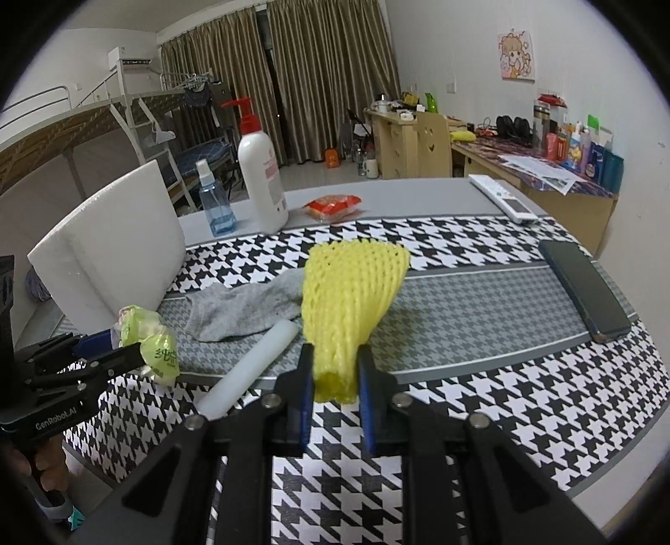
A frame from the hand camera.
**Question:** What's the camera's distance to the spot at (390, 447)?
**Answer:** Roughly 6.2 centimeters

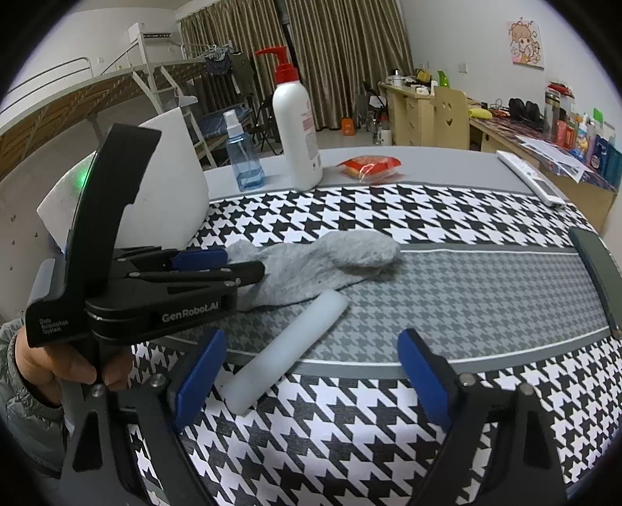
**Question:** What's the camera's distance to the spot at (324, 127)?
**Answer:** Roughly 329.5 centimeters

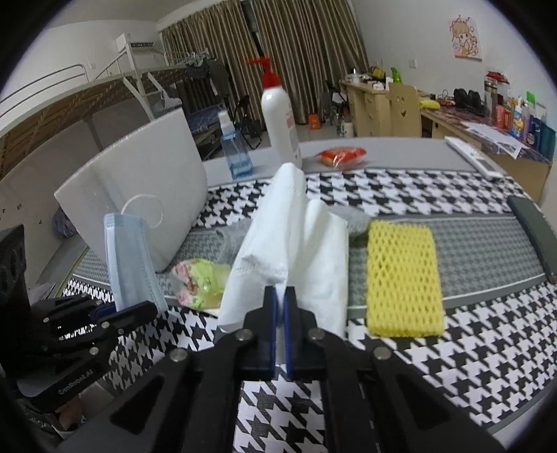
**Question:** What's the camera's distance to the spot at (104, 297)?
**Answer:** Roughly 22.8 centimeters

